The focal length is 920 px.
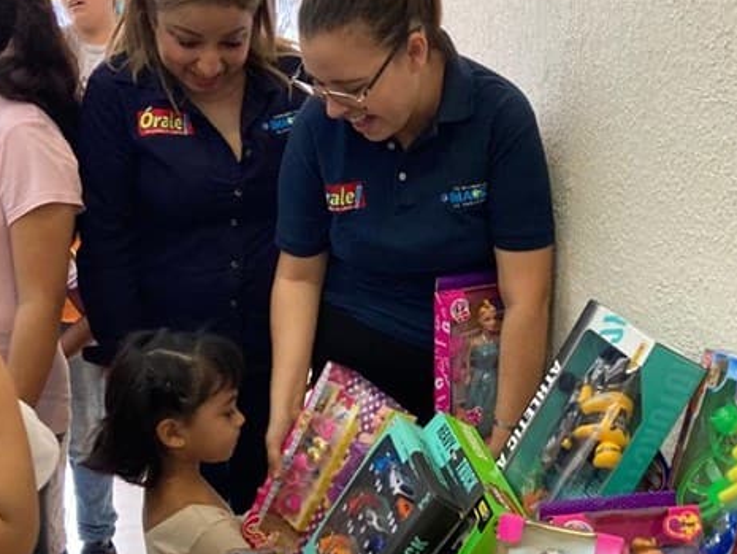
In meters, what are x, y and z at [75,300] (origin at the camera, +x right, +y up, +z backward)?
(-0.64, -0.05, -2.05)

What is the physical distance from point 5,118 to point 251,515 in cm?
72

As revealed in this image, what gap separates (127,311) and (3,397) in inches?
36.5

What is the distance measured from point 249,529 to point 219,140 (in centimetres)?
66

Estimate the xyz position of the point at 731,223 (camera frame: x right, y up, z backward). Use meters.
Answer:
(0.38, 0.06, -0.95)

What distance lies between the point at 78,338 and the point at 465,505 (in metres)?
1.30

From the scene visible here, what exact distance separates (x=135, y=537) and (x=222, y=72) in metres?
1.60

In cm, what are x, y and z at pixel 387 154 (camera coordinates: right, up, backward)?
(3, 18, -138)

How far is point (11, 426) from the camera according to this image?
2.38 feet

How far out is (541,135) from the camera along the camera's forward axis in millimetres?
1474

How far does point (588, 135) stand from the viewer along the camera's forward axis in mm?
1301

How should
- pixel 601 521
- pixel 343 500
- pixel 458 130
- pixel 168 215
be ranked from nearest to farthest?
pixel 601 521 → pixel 343 500 → pixel 458 130 → pixel 168 215

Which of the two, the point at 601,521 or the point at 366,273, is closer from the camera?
the point at 601,521

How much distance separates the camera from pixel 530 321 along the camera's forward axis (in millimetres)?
1327

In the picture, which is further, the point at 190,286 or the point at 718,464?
the point at 190,286

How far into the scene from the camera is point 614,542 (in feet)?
2.27

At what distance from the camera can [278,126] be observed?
164 centimetres

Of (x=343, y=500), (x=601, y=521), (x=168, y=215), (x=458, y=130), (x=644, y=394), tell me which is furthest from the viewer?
(x=168, y=215)

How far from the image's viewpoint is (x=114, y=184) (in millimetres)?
1584

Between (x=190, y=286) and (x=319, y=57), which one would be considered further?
(x=190, y=286)

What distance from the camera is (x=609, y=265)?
1.24 m

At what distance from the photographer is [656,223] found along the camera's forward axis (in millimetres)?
1110

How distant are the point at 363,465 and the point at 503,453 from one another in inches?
6.9
